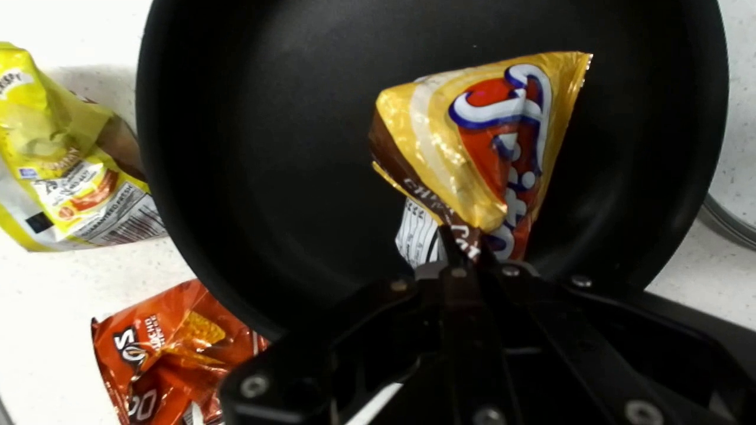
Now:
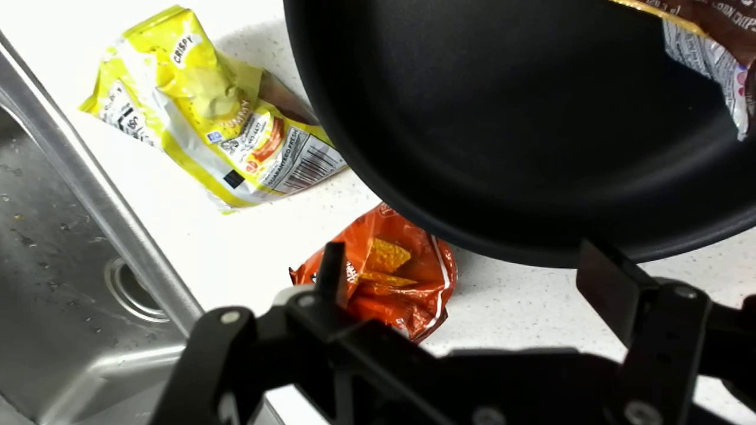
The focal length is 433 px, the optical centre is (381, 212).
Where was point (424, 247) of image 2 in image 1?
[241, 328]
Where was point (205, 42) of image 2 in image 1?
[37, 83]
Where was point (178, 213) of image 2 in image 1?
out of view
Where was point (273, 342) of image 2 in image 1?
on the gripper
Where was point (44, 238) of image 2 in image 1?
out of view
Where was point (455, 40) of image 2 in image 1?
[312, 146]
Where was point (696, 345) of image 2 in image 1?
on the gripper
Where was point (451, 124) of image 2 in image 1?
[294, 218]
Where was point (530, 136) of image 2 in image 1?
[361, 247]
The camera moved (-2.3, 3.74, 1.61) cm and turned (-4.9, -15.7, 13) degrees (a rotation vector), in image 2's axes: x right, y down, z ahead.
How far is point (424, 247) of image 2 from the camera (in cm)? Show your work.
Same point in image 1: (241, 328)
Lens distortion: small
Corrected for the turn = (241, 328) rotated by (4.9, 15.7, -13) degrees = (388, 299)
Parallax in y = 299 − 247 = 52 px
Pixels from centre = 299 − 212 = 87 px
Depth = (focal length × move down − pixels from centre × move ahead) ÷ parallax = (433 × 3.74 − 87 × 1.61) ÷ 52 = (1619.42 − 140.07) ÷ 52 = 1479.35 ÷ 52 = 28.4 cm
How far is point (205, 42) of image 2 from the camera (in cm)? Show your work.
Same point in image 1: (37, 83)
Lens distortion: small
Corrected for the turn = (37, 83) rotated by (4.9, 15.7, -13) degrees = (174, 124)
Parallax in y = 124 − 42 = 82 px
Pixels from centre = 124 − 212 = -88 px
Depth = (focal length × move down − pixels from centre × move ahead) ÷ parallax = (433 × 3.74 − (-88) × 1.61) ÷ 82 = (1619.42 − (-141.68)) ÷ 82 = 1761.1 ÷ 82 = 21.5 cm
